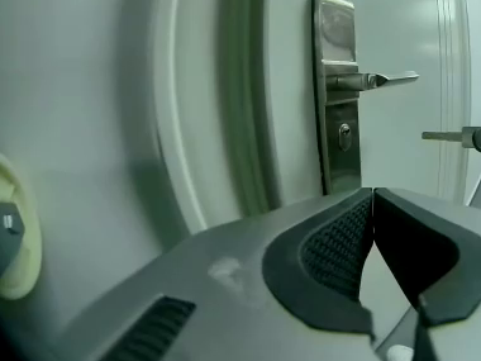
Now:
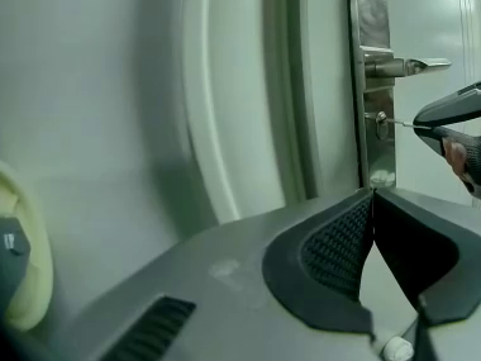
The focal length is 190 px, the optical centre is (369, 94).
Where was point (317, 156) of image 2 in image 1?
[276, 165]
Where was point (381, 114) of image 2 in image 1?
[344, 126]
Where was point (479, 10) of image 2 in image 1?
[459, 20]
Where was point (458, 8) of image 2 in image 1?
[437, 18]
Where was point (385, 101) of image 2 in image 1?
[349, 113]
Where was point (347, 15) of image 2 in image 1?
[310, 30]
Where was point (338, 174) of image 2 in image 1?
[300, 184]
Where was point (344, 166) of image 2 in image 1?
[306, 177]
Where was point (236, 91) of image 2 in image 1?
[199, 103]
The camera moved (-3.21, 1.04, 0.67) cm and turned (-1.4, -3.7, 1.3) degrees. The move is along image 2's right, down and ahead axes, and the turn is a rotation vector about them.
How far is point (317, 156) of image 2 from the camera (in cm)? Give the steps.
Same point in image 1: (276, 165)
Lens distortion: too large to triangulate
Depth by eye ≈ 19.1 cm
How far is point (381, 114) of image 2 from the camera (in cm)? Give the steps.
Same point in image 1: (344, 126)
Lens distortion: small
Corrected for the turn = (344, 126) rotated by (1.4, 3.7, -1.3) degrees = (357, 121)
Shift in x = 357 − 381 = -24 px
Pixels from centre = 357 − 369 = -12 px
Depth = (focal length × move right − pixels from centre × move ahead) / shift = (190 × (-3.21) − (-12) × 0.67) / (-24) = (-609.9 − (-8.04)) / (-24) = -601.86 / (-24) = 25.1 cm
